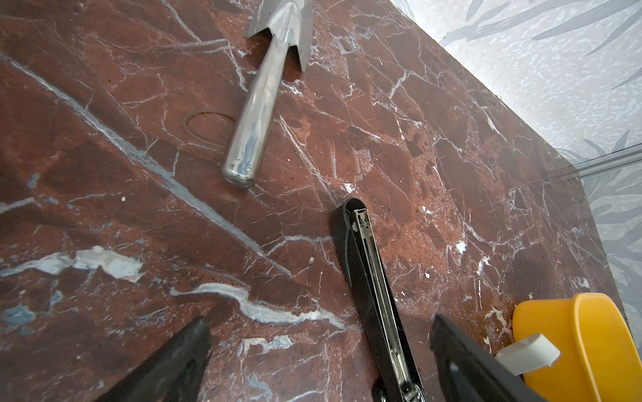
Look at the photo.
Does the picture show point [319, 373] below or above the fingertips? below
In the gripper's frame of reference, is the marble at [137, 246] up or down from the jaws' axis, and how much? up: 0.3 centimetres
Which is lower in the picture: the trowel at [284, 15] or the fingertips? the fingertips
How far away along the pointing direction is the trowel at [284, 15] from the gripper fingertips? 20.7 centimetres
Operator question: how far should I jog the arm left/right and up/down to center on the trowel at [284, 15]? left: 3.1 centimetres, then up: 13.8 centimetres
